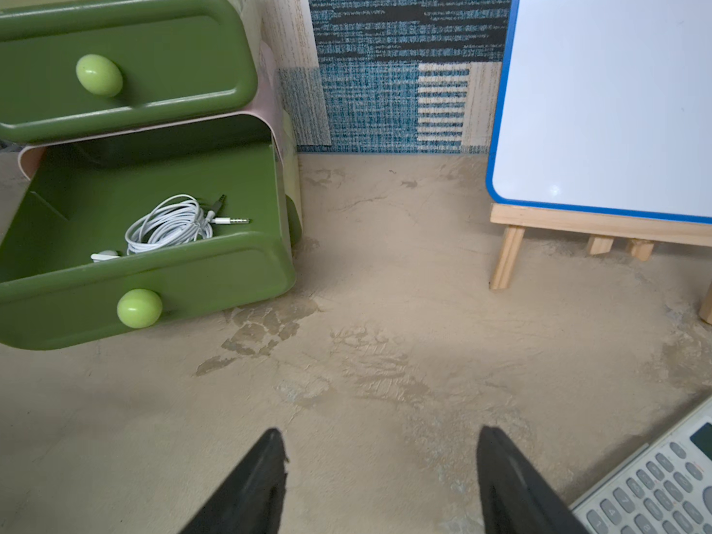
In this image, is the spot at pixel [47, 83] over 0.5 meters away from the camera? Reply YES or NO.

NO

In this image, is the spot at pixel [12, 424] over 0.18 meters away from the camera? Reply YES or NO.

YES

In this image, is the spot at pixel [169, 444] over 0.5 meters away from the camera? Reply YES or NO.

NO

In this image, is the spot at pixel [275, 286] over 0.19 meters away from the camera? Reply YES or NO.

YES

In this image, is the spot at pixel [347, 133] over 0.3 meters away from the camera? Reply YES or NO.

YES

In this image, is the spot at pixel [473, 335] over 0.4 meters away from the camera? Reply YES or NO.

NO

